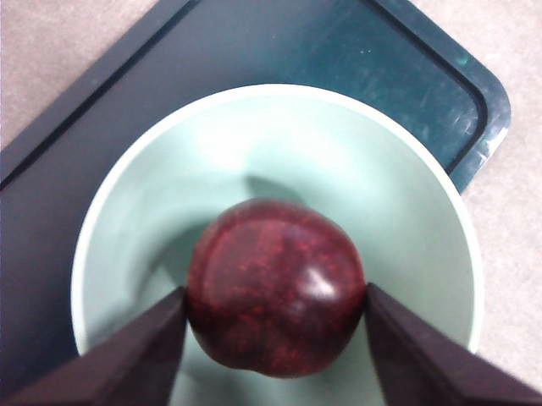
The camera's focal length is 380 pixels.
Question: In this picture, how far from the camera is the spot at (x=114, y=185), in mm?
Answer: 115

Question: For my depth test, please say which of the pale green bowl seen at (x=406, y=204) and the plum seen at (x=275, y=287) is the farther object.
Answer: pale green bowl

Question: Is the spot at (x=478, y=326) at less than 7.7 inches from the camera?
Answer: Yes.

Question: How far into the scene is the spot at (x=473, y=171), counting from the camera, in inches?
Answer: 7.1

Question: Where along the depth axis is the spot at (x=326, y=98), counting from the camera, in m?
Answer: 0.121

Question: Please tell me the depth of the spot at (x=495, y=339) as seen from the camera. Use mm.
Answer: 177

